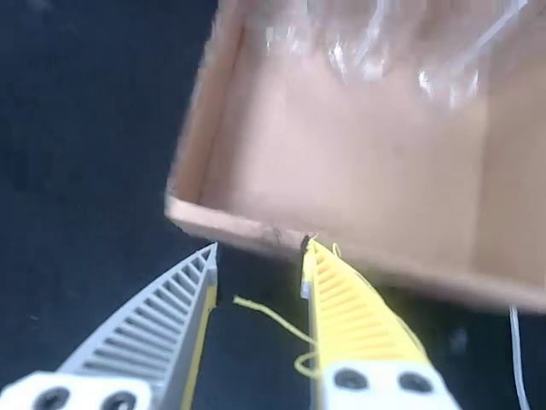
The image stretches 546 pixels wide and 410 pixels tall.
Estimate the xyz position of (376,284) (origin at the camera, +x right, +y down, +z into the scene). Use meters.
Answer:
(0.057, 0.042, 0.196)

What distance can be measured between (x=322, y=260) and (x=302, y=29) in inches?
6.38

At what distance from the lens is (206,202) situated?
20.9 cm

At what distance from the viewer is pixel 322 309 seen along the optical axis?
99mm

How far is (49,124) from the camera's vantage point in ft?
0.717

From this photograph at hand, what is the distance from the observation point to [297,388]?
0.189 meters

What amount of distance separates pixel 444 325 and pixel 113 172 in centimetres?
19.2

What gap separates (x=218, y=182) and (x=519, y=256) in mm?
151

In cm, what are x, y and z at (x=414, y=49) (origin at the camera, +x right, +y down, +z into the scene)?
(9.2, -9.2, 23.7)

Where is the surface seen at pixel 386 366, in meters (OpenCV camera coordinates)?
(0.024, 0.033, 0.077)

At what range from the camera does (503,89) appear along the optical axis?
8.62 inches

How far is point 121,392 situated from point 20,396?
17 mm

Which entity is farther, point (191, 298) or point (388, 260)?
point (388, 260)

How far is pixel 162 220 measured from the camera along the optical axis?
20.7 cm

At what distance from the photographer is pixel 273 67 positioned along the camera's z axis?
0.752ft

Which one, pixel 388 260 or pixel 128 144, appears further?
pixel 128 144

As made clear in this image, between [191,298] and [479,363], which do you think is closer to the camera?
[191,298]

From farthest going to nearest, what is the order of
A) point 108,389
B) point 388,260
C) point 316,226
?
point 316,226 → point 388,260 → point 108,389

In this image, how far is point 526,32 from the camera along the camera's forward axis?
0.671 ft

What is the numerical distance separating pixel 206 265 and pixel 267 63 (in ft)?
0.499

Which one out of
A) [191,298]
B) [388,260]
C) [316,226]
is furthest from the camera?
[316,226]

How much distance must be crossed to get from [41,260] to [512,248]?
0.233 m

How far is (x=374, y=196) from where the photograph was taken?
0.702ft
